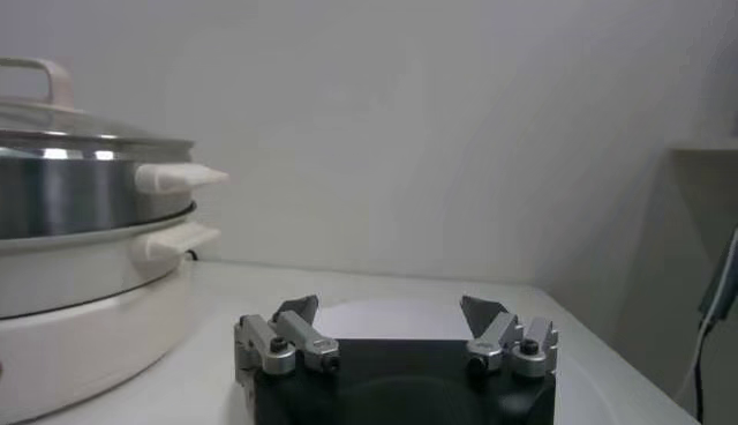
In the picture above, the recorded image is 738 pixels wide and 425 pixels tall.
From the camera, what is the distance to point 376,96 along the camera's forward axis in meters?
0.642

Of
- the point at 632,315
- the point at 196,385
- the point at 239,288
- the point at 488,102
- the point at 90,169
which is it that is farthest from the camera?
the point at 632,315

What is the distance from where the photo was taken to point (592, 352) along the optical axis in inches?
18.23

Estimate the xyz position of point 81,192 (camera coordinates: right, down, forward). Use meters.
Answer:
(-0.215, -0.016, 0.275)

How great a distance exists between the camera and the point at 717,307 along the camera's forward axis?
0.478m

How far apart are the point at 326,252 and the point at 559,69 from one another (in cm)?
50.9

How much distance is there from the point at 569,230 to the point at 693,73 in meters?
0.327

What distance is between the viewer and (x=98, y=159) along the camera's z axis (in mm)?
282

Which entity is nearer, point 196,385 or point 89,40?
point 196,385

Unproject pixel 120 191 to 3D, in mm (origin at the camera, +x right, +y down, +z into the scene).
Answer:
(-201, -18, 297)

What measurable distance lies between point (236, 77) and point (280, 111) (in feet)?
0.302

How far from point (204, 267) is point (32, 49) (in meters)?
0.468

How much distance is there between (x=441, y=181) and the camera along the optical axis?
0.667 meters

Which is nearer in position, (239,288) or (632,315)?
(239,288)

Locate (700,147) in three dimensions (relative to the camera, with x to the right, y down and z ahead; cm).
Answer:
(53.0, -10.8, 60.6)

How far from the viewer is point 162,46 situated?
0.634m

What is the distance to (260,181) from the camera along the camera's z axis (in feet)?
2.199

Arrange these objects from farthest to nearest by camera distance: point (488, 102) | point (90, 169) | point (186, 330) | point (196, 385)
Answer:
point (488, 102)
point (186, 330)
point (196, 385)
point (90, 169)

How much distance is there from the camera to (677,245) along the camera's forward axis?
0.684 meters

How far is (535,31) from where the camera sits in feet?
2.034

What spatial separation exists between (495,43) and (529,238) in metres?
0.343

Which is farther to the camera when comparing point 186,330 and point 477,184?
point 477,184

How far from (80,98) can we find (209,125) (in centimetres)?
22.9
